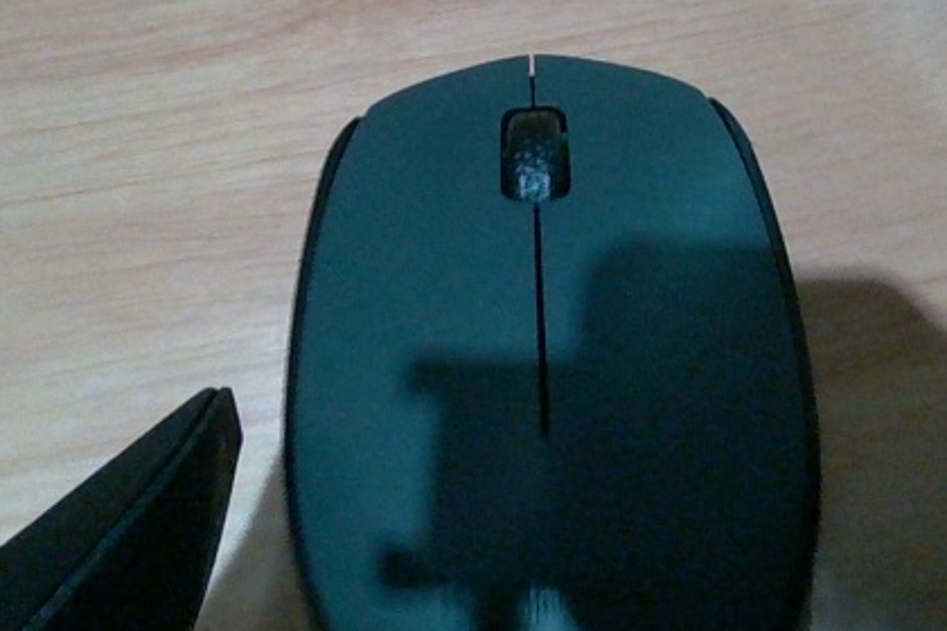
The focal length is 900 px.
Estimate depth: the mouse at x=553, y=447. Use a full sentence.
Looking through the camera, the mouse at x=553, y=447 is about 0.083 metres away.
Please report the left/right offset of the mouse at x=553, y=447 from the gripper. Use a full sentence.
The side-to-side move that centers the gripper on the mouse at x=553, y=447 is 0.003 metres to the left.
